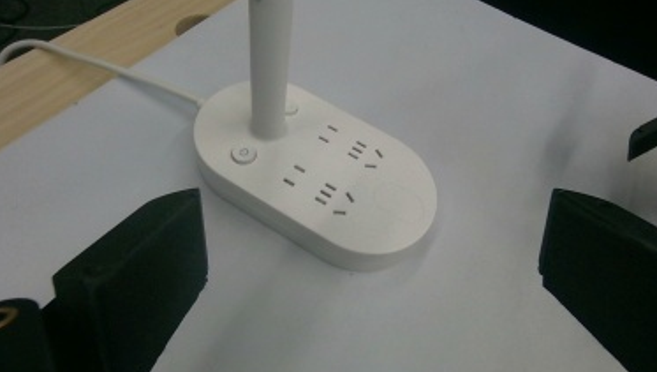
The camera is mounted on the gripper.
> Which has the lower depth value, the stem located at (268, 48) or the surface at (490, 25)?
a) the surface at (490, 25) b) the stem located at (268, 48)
b) the stem located at (268, 48)
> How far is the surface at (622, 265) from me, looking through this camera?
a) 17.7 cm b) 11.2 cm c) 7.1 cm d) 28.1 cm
c) 7.1 cm
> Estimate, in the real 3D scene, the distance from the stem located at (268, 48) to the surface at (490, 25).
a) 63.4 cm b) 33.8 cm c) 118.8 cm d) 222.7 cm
b) 33.8 cm
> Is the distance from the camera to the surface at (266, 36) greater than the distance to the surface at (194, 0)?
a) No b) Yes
a) No
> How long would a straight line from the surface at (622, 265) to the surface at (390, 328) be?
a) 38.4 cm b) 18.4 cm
b) 18.4 cm
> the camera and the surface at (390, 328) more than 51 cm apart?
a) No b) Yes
a) No
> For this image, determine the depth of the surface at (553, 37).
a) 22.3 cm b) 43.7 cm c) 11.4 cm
b) 43.7 cm
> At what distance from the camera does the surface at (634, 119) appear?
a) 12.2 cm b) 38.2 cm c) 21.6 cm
b) 38.2 cm
